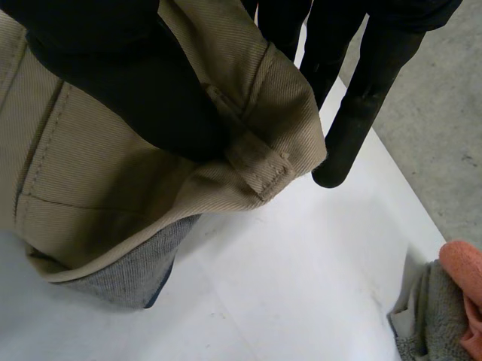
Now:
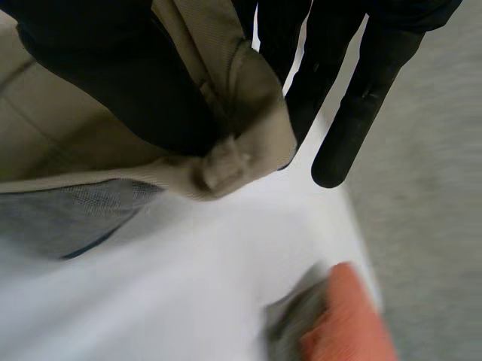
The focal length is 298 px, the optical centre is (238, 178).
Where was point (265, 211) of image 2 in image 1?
[347, 202]
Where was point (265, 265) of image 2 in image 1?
[370, 264]
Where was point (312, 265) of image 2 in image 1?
[407, 250]
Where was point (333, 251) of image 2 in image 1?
[414, 232]
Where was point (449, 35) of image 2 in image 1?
out of view
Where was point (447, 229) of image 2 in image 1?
out of view
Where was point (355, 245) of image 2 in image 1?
[426, 221]
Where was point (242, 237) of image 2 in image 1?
[339, 237]
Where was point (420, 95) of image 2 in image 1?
[464, 39]
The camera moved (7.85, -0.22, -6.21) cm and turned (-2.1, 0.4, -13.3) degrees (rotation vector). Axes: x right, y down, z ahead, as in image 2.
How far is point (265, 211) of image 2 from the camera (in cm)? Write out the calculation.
In image 1: (347, 202)
Lens distortion: small
Without the rotation = (347, 202) rotated by (2.1, -0.4, 13.3) degrees = (337, 215)
Shift in x = 337 - 265 = 72 px
Pixels from centre = 337 - 238 = 99 px
Depth = (focal length × move right - pixels from centre × move ahead) / shift = (298 × 7.85 - 99 × (-6.21)) / 72 = (2339.3 - (-614.79)) / 72 = 2954.09 / 72 = 41.0 cm
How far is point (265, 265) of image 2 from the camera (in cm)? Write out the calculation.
In image 1: (370, 264)
Lens distortion: small
Without the rotation = (370, 264) rotated by (2.1, -0.4, 13.3) degrees = (344, 279)
Shift in x = 344 - 265 = 79 px
Pixels from centre = 344 - 238 = 106 px
Depth = (focal length × move right - pixels from centre × move ahead) / shift = (298 × 7.85 - 106 × (-6.21)) / 79 = (2339.3 - (-658.26)) / 79 = 2997.56 / 79 = 37.9 cm
